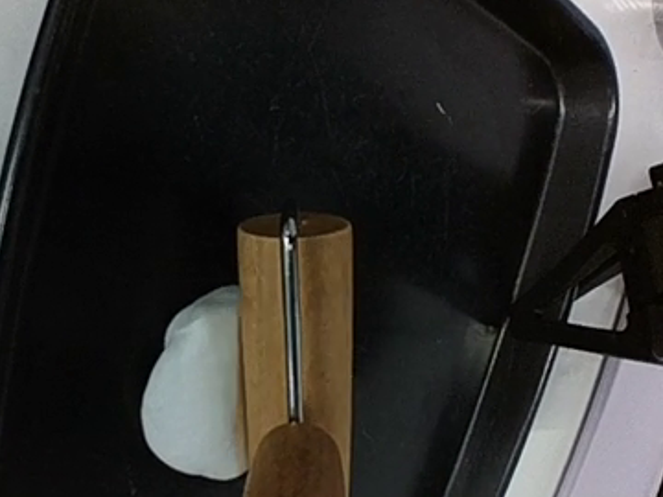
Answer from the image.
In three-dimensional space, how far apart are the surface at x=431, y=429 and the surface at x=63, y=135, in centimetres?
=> 19.8
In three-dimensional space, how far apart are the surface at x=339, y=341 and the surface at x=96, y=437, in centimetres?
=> 8.1
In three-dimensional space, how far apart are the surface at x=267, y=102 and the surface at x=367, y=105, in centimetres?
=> 4.0
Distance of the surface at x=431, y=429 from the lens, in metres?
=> 0.271
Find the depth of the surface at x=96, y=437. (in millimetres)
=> 172
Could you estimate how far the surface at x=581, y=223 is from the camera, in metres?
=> 0.279
